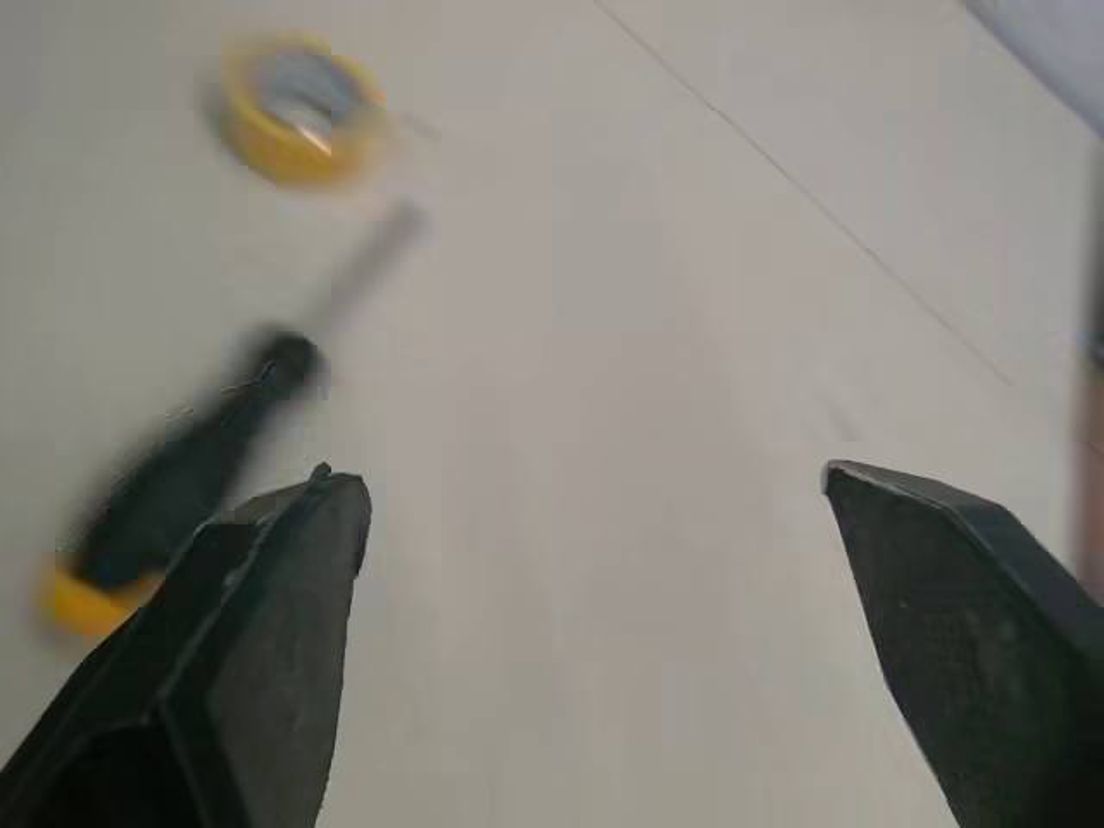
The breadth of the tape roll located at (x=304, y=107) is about 0.048 m.
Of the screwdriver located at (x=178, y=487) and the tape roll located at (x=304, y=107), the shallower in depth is the screwdriver.
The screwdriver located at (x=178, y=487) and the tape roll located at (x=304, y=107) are 0.134 m apart.
